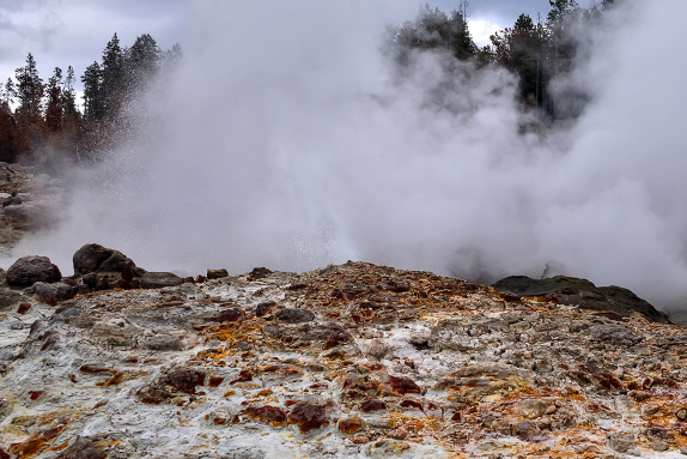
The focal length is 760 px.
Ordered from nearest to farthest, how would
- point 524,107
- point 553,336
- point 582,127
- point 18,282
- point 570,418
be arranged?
1. point 570,418
2. point 553,336
3. point 18,282
4. point 582,127
5. point 524,107

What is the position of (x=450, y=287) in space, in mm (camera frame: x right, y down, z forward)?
(1579, 835, 11107)

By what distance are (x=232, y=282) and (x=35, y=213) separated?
7.96m

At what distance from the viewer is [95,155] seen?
128 ft

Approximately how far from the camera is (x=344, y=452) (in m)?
6.18

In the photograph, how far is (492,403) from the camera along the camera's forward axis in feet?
22.7

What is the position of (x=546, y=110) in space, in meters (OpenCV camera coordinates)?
(7.87, -4.58, 28.62)

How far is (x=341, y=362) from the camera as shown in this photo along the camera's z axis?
26.1 feet

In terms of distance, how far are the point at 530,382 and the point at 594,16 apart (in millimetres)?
27487

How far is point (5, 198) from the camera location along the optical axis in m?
20.0

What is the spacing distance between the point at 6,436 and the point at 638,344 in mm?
6299

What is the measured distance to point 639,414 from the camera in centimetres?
654

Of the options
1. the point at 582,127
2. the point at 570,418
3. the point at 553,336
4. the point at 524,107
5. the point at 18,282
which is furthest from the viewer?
the point at 524,107

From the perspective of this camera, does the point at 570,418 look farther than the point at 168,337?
No

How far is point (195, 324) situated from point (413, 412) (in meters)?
3.59

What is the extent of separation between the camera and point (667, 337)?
27.9ft

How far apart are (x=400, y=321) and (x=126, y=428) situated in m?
3.53

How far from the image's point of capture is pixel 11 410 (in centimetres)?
731

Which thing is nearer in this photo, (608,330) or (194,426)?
(194,426)

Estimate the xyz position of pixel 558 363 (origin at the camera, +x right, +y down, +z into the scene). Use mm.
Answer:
(2226, 1382, 7803)

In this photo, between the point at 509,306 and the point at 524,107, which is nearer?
the point at 509,306

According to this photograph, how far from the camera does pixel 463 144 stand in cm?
1753

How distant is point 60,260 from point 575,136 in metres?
11.8
